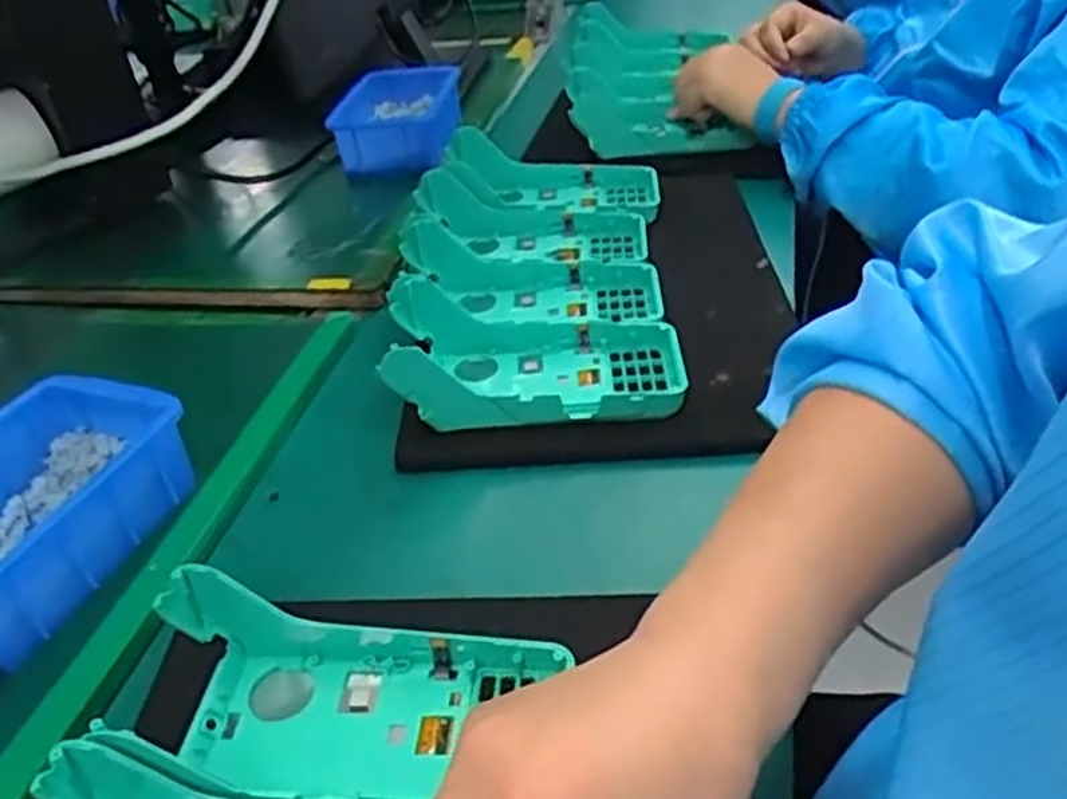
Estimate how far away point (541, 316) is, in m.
0.548
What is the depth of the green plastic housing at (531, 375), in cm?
51.5
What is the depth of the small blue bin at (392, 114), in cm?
83.6
